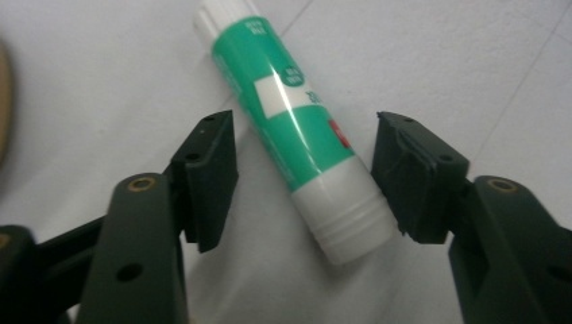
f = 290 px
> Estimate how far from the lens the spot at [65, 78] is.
10.9 centimetres
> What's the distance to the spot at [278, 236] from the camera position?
10.0 centimetres
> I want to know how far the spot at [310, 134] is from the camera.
8.6 centimetres
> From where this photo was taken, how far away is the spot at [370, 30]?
11.9 centimetres
